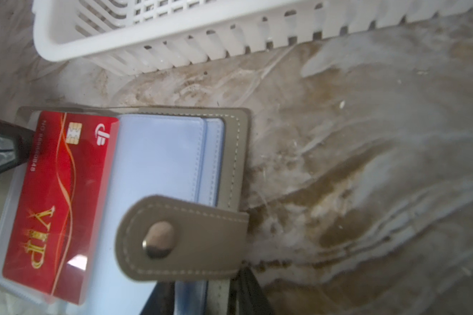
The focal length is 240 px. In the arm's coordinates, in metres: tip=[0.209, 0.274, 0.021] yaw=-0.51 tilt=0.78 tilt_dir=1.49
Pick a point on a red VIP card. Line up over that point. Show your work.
Red VIP card: at (53, 238)
Where the gripper would land: (208, 282)
Error right in the image ≈ -0.082 m
Error up in the image ≈ 0.011 m
Image right, in the arm's axes = (cos(yaw), sin(yaw)) = (cos(-0.51), sin(-0.51)) = (0.873, -0.488)
Image up, in the arm's axes = (-sin(yaw), cos(yaw)) = (0.488, 0.873)
Move = error right × image right + error up × image up = -0.082 × (0.873, -0.488) + 0.011 × (0.488, 0.873) = (-0.066, 0.050) m
Target = tip + move = (0.209, 0.274) + (-0.066, 0.050) = (0.143, 0.324) m
Distance to move = √((-0.066)² + 0.050²) = 0.083 m
Lined up already (within 0.02 m)? 0.083 ≥ 0.02, so no
